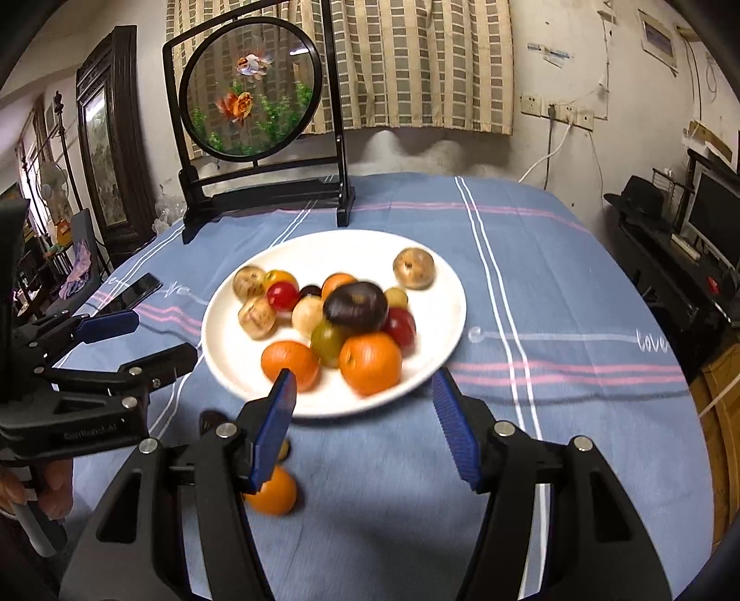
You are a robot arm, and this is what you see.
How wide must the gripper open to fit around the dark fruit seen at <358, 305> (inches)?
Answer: around 1.7 inches
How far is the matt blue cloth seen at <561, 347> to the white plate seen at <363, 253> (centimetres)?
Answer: around 24.7 centimetres
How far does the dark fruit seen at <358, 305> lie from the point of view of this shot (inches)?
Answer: around 7.5 inches
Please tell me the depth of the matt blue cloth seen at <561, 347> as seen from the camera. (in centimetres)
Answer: around 21.4 centimetres
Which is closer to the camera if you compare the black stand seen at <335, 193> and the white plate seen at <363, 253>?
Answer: the white plate
